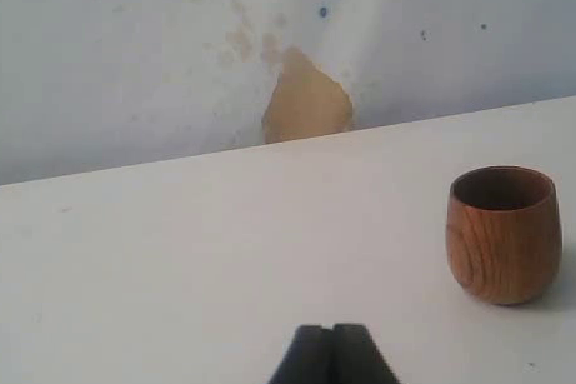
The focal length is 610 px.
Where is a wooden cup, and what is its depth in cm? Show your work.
Position in the image: (504, 237)
Endpoints: (503, 166), (503, 305)
Size in pixels = 305 - 166 = 139 px
Physical size ≈ 9.4 cm
Depth = focal length × physical size / size in pixels = 610 × 9.4 / 139 = 41.3 cm
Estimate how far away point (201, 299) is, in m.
0.472
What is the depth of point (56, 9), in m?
0.682
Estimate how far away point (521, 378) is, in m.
0.358
